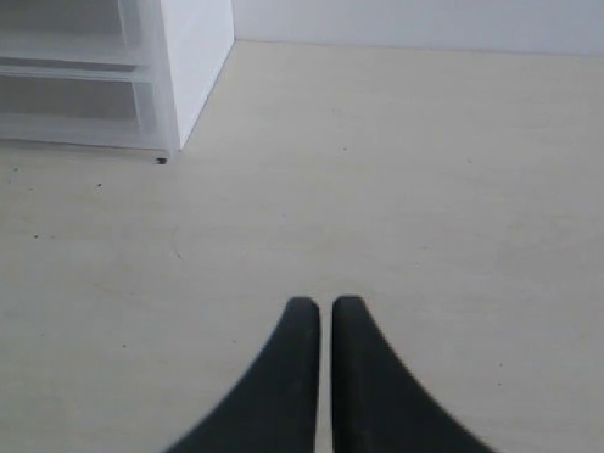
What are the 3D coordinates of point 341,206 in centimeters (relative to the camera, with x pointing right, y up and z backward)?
(2.9, 1.5, -43.5)

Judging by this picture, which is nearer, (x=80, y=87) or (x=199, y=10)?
(x=80, y=87)

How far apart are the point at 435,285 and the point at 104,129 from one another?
288 mm

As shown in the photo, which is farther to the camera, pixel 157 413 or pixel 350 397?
pixel 157 413

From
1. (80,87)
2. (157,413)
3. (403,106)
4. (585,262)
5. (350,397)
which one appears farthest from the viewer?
(403,106)

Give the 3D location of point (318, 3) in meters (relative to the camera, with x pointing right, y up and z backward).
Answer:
(0.017, 0.241, -0.632)

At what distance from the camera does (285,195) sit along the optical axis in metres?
0.45

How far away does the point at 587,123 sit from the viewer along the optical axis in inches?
20.85

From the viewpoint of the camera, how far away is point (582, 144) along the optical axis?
0.50m

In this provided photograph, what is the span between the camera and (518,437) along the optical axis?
0.969 feet

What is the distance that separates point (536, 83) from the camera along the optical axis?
592 mm

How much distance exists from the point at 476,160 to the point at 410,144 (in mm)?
56

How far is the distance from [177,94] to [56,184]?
4.35 inches

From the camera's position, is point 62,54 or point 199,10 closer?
point 62,54

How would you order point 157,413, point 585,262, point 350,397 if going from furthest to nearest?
point 585,262 → point 157,413 → point 350,397

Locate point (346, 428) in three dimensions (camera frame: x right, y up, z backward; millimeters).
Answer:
(6, -27, -84)

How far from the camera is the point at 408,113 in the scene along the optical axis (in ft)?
1.78

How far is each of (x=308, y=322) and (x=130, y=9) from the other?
37.1 cm

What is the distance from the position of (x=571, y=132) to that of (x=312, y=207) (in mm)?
256

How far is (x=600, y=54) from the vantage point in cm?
63.2

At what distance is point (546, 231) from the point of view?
1.355 ft

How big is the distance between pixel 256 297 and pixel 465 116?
0.943 feet

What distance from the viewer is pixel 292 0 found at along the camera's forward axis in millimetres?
634
